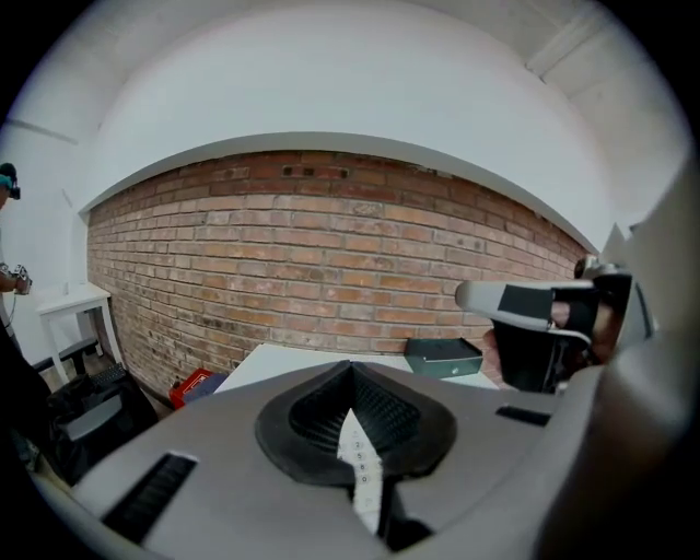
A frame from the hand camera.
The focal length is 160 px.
The camera sees the spot at (210, 183) at a depth of 48.6 cm.
The photo places the spot at (244, 245) at a depth of 52.1 cm.
The estimated distance from the spot at (244, 245) to the spot at (263, 222) is 10.6 cm.
